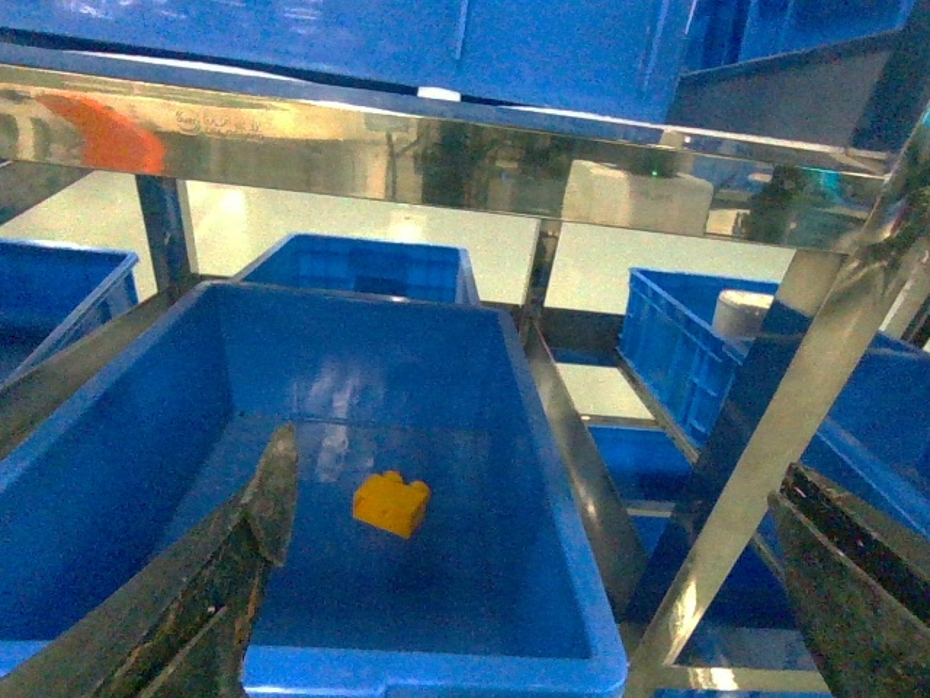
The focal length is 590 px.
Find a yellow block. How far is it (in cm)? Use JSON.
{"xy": [391, 503], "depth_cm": 56.9}
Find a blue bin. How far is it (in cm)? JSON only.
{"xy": [436, 674], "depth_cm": 26.5}
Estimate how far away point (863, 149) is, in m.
0.277
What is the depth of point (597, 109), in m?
0.312
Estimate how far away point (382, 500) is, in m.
0.572
